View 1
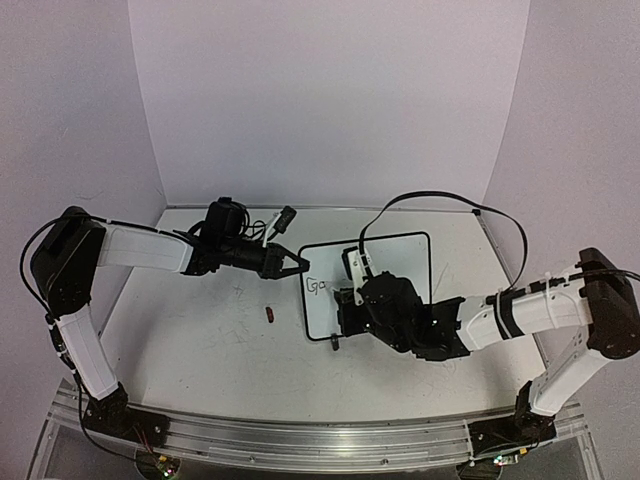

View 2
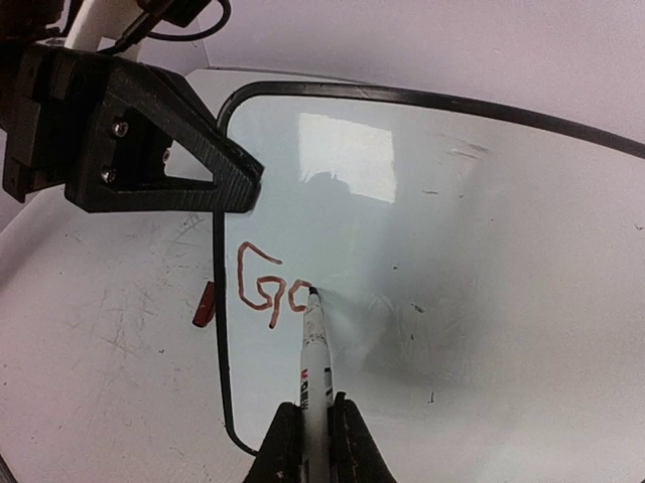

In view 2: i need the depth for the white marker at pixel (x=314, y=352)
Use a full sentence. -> The white marker at pixel (x=314, y=352) has a depth from the camera of 0.111 meters.
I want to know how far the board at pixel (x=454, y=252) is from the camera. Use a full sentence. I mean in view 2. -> The depth of the board at pixel (x=454, y=252) is 0.123 meters.
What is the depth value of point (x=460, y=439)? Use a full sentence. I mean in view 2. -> The distance from the camera to point (x=460, y=439) is 0.149 meters.
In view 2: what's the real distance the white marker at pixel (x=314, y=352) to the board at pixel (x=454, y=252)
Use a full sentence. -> The Euclidean distance from the white marker at pixel (x=314, y=352) to the board at pixel (x=454, y=252) measures 0.063 meters.
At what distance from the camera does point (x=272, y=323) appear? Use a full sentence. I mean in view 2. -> The depth of point (x=272, y=323) is 0.156 meters.
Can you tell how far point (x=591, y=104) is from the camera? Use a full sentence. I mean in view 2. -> The camera is separated from point (x=591, y=104) by 0.402 meters.
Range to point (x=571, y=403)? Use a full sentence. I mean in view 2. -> From where the picture was taken, point (x=571, y=403) is about 0.126 meters away.
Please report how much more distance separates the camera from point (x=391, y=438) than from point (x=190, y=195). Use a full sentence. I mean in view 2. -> Point (x=391, y=438) is more remote from the camera than point (x=190, y=195) by 0.024 meters.
